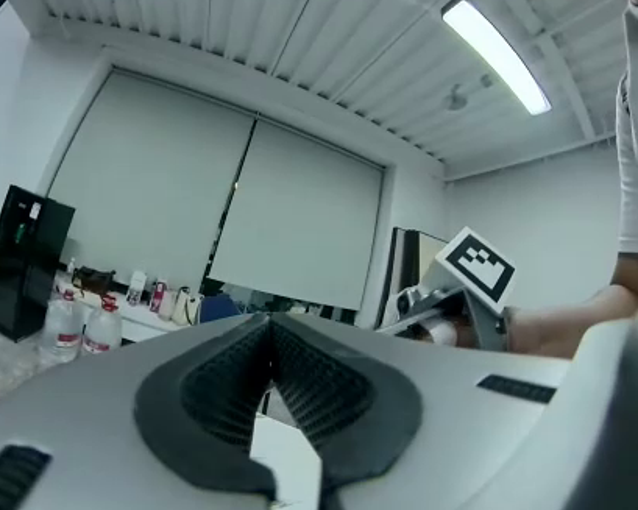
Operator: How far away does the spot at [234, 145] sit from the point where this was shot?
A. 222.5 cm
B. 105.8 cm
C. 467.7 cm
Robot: A
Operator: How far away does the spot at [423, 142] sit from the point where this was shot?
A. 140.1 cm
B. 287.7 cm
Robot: B
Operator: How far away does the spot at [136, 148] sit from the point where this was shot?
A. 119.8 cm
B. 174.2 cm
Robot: B
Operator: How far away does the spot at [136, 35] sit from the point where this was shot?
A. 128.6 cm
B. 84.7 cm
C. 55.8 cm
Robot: A
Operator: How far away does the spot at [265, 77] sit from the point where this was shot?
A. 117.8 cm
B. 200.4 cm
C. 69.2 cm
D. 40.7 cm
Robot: B
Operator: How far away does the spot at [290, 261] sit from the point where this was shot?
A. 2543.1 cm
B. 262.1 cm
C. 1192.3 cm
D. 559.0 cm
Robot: B
